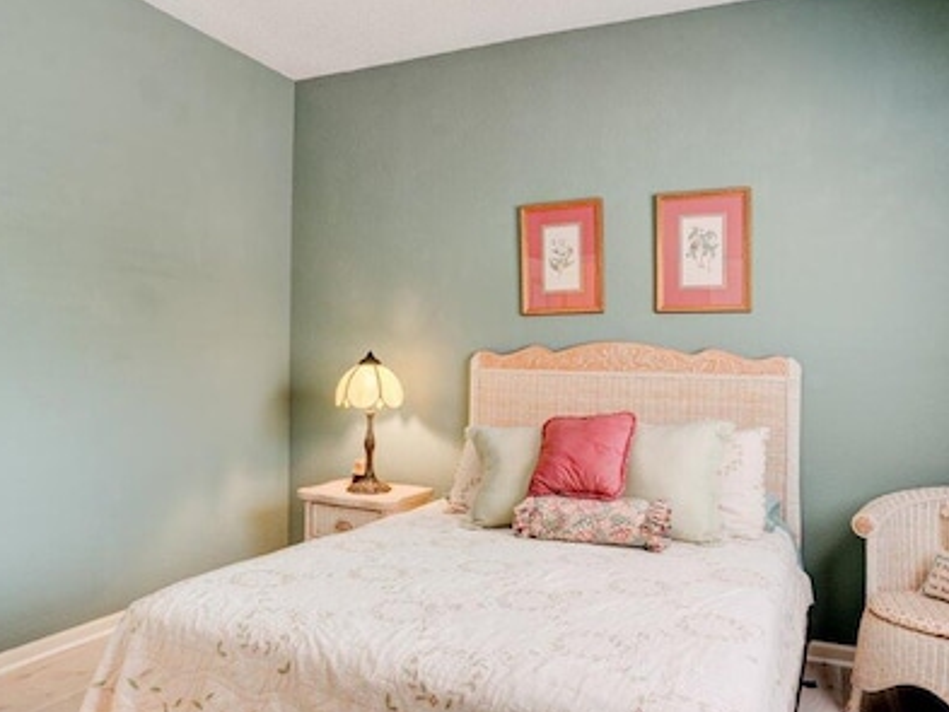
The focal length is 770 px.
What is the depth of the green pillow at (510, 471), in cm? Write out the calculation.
Opposite edges: (507, 426), (507, 526)
Physical size: about 39.1 cm
Apparent size = 526 - 426 = 100 px
Distance = focal length * physical size / apparent size = 770 * 39.1 / 100 = 301.1 cm
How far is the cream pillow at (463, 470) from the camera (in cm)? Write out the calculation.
Opposite edges: (473, 428), (449, 512)
Physical size: about 37.4 cm
Apparent size = sqrt((473 - 449)^2 + (512 - 428)^2) = 87 px
Distance = focal length * physical size / apparent size = 770 * 37.4 / 87 = 331.0 cm
